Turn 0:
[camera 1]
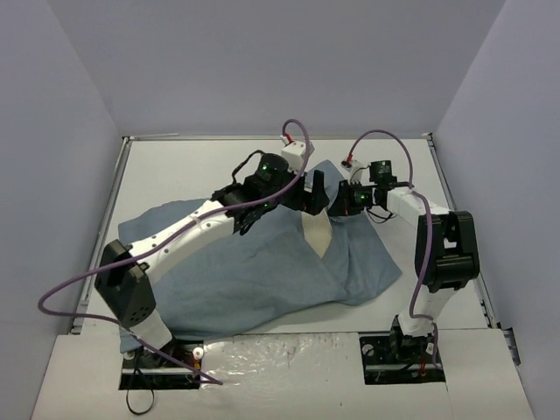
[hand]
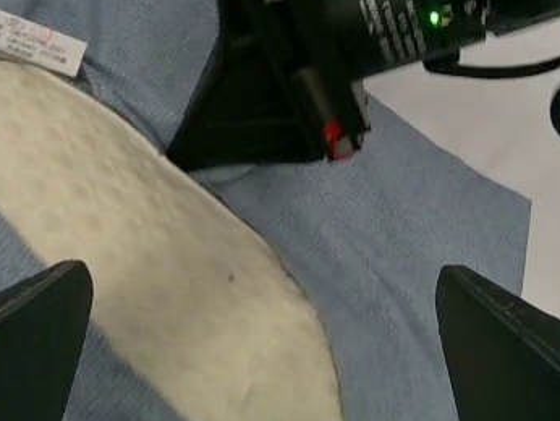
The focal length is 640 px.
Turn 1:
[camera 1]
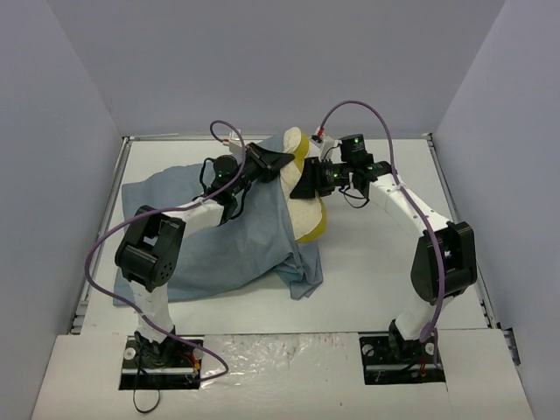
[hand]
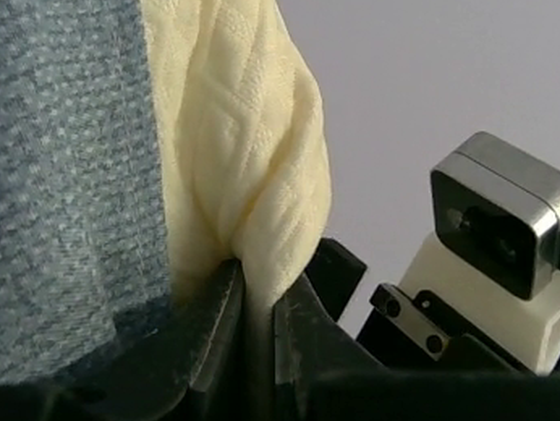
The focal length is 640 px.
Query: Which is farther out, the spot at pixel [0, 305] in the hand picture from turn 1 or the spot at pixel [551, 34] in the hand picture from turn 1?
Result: spot at pixel [551, 34] in the hand picture from turn 1
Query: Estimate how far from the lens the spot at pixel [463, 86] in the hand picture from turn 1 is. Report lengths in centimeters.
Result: 67.6
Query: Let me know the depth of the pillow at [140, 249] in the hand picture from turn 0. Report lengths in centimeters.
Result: 29.0
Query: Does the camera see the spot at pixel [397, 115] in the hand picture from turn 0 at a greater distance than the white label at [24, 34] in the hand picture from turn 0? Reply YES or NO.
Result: YES.
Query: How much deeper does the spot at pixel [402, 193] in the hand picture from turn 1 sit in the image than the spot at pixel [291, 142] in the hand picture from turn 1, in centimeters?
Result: 56.5
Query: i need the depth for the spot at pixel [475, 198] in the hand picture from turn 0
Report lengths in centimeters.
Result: 45.6
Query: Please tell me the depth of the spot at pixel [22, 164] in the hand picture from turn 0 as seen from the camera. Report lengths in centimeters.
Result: 28.0
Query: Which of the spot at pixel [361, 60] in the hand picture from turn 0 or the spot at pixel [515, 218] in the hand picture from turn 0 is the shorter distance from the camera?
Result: spot at pixel [361, 60] in the hand picture from turn 0
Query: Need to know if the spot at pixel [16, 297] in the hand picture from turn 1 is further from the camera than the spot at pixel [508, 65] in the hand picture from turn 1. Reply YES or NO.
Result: NO.
